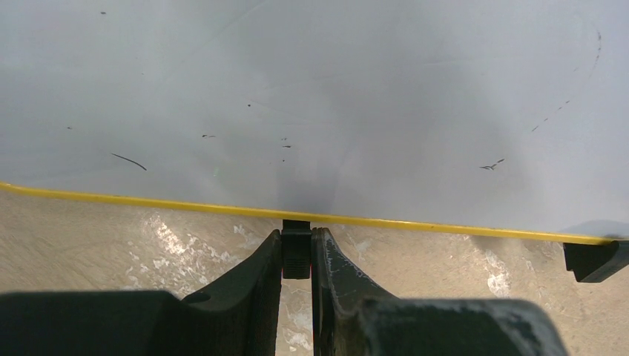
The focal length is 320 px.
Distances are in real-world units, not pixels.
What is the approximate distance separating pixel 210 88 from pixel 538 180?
17.6cm

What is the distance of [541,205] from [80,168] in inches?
9.83

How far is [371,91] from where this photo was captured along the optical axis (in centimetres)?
15.6

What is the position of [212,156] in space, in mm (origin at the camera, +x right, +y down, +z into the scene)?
(-57, -13, 170)

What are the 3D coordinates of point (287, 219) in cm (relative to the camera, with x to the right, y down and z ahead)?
(-1.8, 2.2, 17.8)

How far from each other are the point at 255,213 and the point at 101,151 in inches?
3.44

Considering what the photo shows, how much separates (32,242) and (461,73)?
0.24 m

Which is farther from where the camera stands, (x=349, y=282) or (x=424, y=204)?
(x=424, y=204)

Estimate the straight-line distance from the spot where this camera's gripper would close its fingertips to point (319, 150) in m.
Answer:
0.05

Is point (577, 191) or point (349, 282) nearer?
point (349, 282)

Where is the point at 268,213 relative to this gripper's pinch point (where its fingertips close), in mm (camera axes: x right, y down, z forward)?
(-20, -6, 29)

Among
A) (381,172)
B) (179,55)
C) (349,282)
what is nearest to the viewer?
(349,282)

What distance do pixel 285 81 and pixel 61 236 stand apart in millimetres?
152

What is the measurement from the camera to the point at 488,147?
0.17 meters

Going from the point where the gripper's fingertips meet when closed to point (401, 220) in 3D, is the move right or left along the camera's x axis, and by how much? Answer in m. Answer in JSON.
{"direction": "right", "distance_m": 0.055}

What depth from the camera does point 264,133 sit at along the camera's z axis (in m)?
0.17

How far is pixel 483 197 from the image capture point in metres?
0.17

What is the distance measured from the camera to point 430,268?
7.70 inches

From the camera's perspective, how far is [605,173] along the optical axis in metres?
0.16

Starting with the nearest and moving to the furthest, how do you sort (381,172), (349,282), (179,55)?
1. (349,282)
2. (179,55)
3. (381,172)

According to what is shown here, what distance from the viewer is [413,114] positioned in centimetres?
16.0

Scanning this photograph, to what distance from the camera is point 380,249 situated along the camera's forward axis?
19.3 cm

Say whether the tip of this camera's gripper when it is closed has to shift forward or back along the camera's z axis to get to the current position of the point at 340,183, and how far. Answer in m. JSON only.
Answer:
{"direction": "forward", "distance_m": 0.027}

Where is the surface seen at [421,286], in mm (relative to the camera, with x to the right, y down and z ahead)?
(63, 65, 195)

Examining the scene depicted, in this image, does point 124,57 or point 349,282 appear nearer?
point 349,282

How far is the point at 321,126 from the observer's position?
0.16m

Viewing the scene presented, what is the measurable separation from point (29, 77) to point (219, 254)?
0.13m
